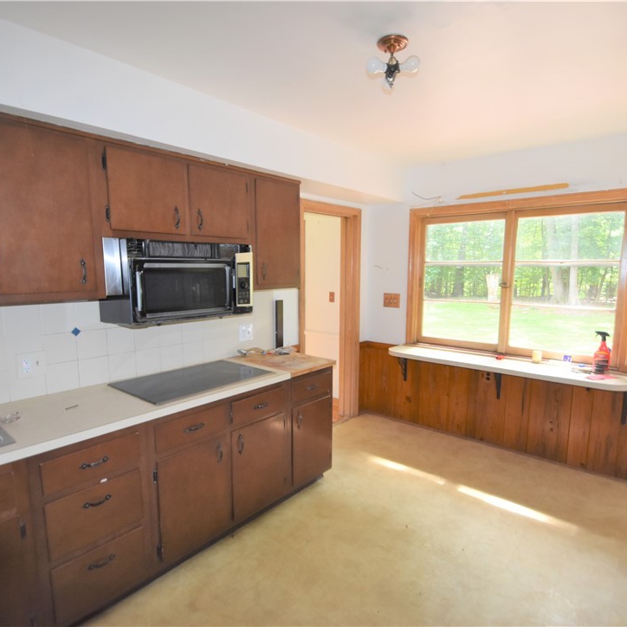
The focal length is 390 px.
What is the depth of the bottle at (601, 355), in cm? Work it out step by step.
Opposite edges: (604, 331), (600, 374)
Real size ~ 30.1 cm
Size in pixels = sqrt((604 - 600)**2 + (374 - 331)**2) = 43 px
Depth = focal length * real size / size in pixels = 390 * 30.1 / 43 = 273.0 cm
